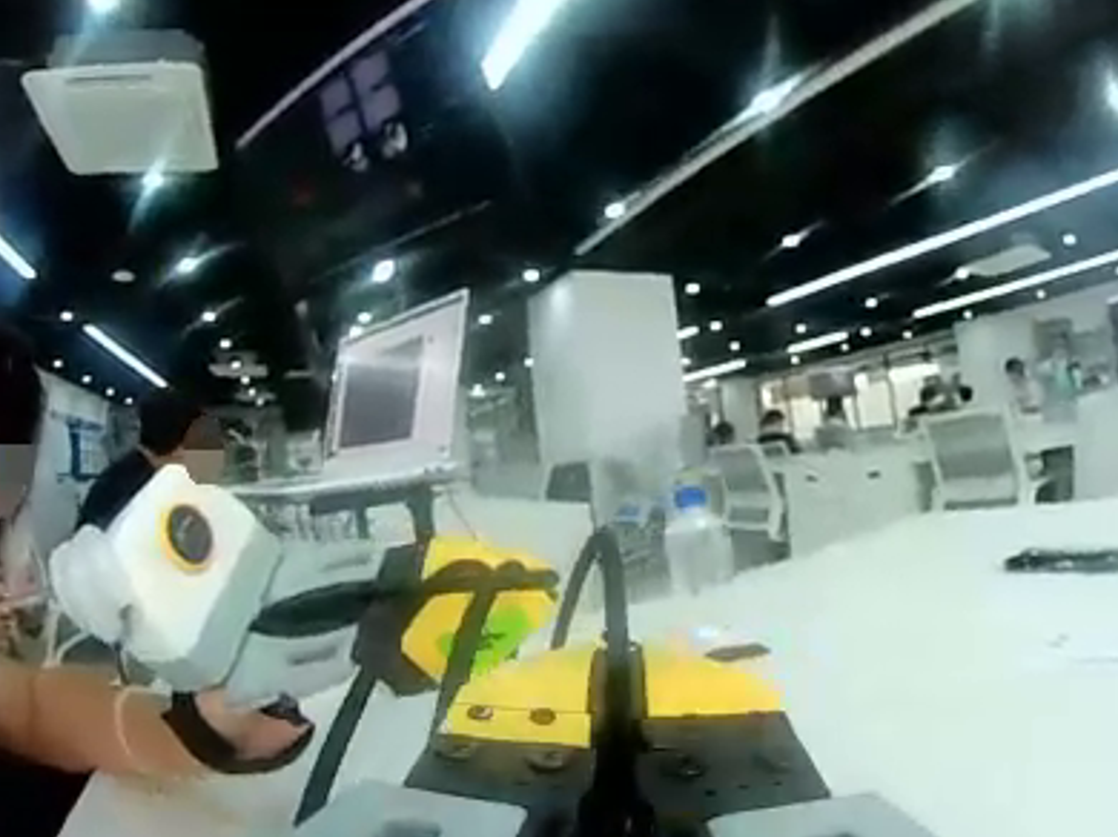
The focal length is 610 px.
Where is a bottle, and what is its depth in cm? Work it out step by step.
Location: (700, 554)
Edge pixels: (699, 488), (699, 589)
Apparent span = 589 - 488 = 101 px
True span ~ 9.7 cm
Depth = focal length * true span / apparent span = 610 * 9.7 / 101 = 58.6 cm
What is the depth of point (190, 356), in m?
4.697
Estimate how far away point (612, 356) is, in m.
5.116
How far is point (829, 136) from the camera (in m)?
3.774
